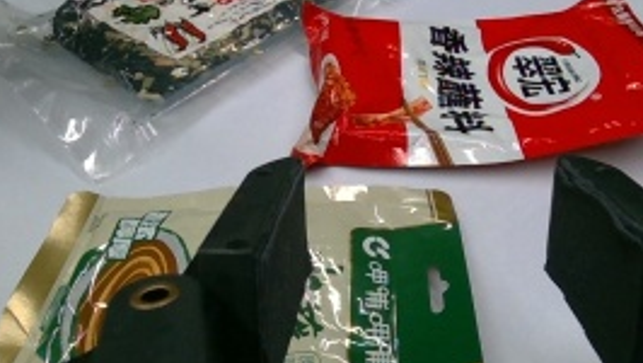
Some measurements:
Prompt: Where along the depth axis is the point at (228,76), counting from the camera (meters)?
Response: Estimated at 0.329 meters.

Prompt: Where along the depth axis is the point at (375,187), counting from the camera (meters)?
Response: Estimated at 0.259 meters.

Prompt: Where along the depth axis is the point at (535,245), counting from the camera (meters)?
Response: Estimated at 0.226 meters.

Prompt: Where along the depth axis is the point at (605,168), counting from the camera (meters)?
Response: Estimated at 0.090 meters.

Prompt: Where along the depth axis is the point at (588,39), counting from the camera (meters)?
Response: Estimated at 0.311 meters.

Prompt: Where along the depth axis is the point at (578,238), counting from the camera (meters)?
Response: Estimated at 0.086 meters.

